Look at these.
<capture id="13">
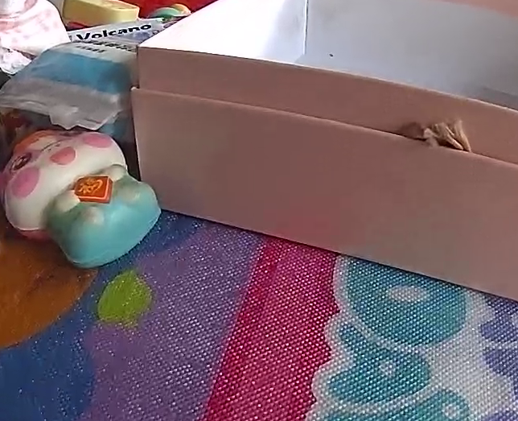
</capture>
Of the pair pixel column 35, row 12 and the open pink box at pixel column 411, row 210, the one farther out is pixel column 35, row 12.
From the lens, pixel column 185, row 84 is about eight inches away.
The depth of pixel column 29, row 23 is eleven inches.
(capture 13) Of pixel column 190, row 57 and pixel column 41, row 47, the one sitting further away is pixel column 41, row 47.
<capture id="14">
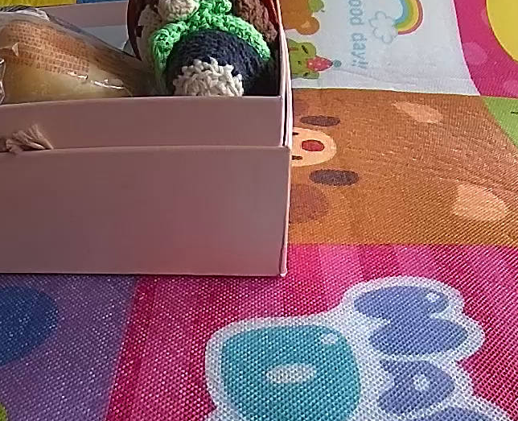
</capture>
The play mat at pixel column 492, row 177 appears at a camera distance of twelve inches.
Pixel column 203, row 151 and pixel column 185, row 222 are one inch apart.
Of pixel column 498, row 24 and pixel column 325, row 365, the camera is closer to pixel column 325, row 365.
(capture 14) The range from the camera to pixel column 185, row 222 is eight inches.
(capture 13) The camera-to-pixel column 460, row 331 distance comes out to seven inches.
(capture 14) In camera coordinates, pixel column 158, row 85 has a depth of nine inches.
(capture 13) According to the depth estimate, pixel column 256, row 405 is six inches from the camera.
